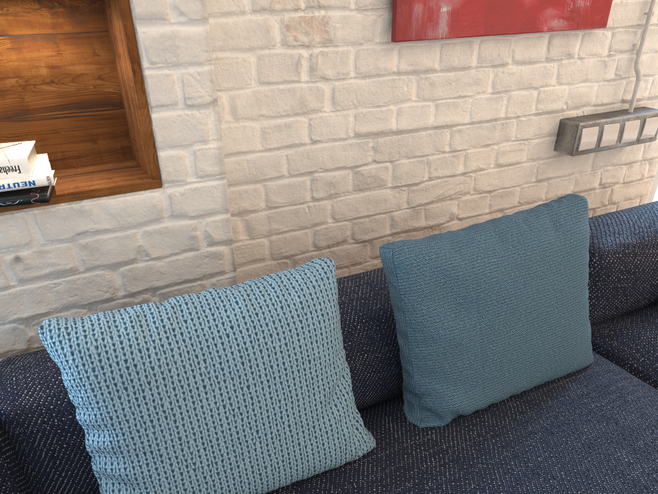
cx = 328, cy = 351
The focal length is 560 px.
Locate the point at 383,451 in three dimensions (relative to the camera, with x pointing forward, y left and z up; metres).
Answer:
(1.17, -0.11, -0.21)

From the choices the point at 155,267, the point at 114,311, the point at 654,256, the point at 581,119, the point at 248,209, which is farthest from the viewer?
the point at 581,119

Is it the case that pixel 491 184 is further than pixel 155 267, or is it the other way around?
pixel 491 184

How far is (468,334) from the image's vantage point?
46.1 inches

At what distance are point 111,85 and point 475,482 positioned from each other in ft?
3.61

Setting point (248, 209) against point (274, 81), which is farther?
point (248, 209)

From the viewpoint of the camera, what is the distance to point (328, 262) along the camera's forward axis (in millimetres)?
1059

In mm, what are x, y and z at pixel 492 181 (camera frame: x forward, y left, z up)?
(1795, -524, 544)

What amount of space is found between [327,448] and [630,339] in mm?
1000

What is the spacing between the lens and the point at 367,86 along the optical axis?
1440 mm

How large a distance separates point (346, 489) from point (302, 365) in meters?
0.26

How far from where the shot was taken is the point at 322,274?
104 cm

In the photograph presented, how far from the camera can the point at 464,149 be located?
66.2 inches

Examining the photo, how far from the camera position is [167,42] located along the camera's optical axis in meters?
1.03

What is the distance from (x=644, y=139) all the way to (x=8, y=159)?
192cm

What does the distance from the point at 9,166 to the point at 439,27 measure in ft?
3.49

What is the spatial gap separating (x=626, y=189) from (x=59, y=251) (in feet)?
6.52

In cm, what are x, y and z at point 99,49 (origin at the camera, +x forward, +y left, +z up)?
(113, 46, 61)

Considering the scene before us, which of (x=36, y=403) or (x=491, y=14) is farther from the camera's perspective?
(x=491, y=14)

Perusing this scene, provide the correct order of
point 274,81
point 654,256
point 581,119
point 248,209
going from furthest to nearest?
point 581,119 > point 654,256 > point 248,209 > point 274,81

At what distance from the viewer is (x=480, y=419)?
1.25m

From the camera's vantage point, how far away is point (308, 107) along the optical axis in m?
1.39

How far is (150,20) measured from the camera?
100 centimetres
